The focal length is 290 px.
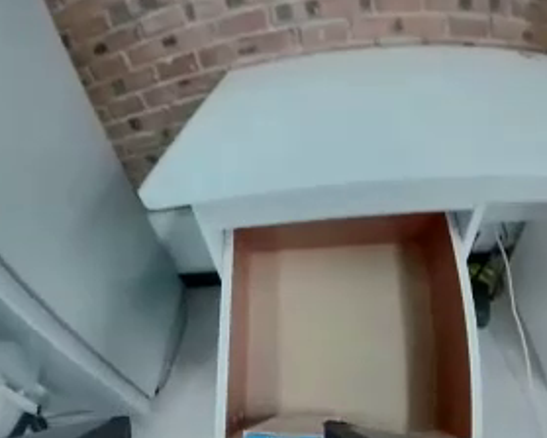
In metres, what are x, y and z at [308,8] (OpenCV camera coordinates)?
(0.096, -0.497, 0.650)

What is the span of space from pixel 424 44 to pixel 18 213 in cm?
97.9

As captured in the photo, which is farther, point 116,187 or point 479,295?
point 479,295

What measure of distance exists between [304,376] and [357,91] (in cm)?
41.6

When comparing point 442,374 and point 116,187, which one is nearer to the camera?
point 442,374

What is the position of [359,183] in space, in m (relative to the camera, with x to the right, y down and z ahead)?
(0.068, -0.028, 0.235)

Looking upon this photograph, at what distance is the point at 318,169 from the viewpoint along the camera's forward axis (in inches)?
9.88

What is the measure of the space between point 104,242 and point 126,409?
1.591ft

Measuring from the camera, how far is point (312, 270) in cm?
47.7

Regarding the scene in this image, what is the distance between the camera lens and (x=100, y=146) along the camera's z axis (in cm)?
72.0

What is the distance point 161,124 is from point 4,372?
92.8cm

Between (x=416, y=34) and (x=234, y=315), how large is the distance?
0.780 meters

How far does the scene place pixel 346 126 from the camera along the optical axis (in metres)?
0.322

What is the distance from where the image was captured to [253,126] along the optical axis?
1.163ft

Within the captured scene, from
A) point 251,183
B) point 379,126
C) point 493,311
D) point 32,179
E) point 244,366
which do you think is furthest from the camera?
point 493,311

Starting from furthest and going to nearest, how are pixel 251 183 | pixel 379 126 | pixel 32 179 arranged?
pixel 32 179
pixel 379 126
pixel 251 183

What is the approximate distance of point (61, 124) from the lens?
0.572m

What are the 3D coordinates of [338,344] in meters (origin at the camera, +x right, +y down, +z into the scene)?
(0.100, 0.182, 0.412)

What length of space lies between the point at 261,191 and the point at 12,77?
1.943 feet

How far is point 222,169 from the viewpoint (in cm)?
27.3

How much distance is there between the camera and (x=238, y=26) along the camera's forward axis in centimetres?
67.2

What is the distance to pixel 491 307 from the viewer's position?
884 millimetres

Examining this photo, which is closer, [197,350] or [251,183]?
[251,183]
